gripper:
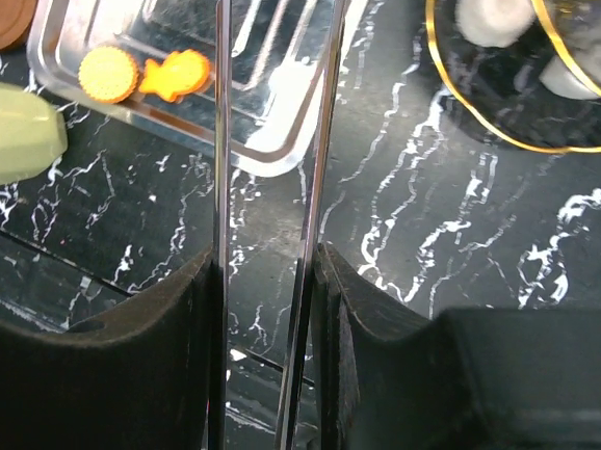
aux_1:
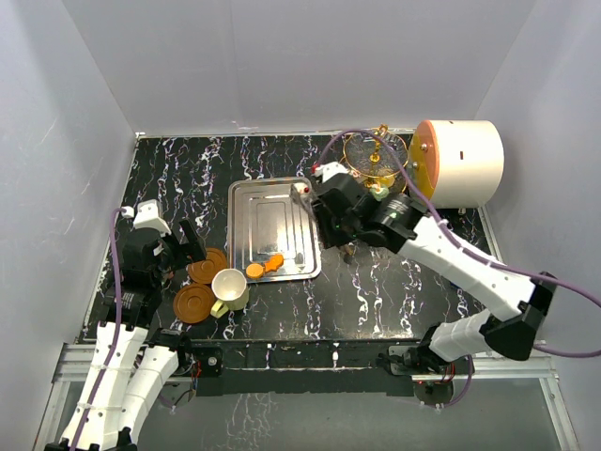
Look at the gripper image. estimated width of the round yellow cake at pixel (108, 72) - 5 centimeters
